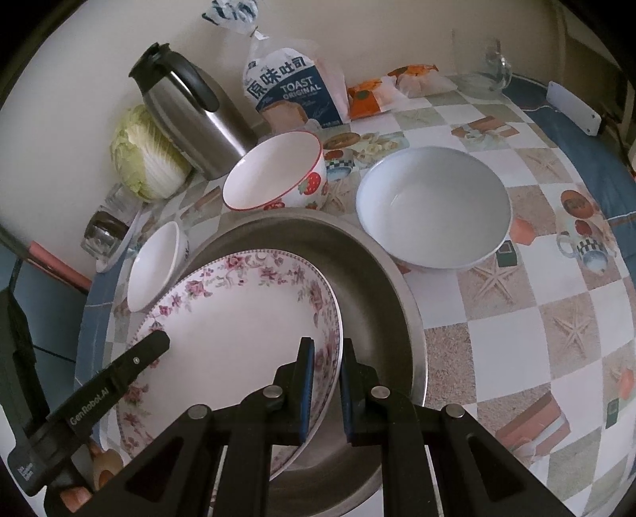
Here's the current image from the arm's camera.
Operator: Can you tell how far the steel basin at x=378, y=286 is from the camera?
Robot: 0.139 metres.
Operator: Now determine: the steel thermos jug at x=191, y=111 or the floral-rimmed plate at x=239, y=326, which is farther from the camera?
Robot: The steel thermos jug sits farther back.
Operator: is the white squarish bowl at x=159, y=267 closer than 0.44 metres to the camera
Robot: yes
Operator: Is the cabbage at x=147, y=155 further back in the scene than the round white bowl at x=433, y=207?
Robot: yes
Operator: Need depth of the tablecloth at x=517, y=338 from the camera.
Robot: 0.136 metres.
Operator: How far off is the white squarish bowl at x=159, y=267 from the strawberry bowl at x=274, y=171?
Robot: That's roughly 0.206 metres.
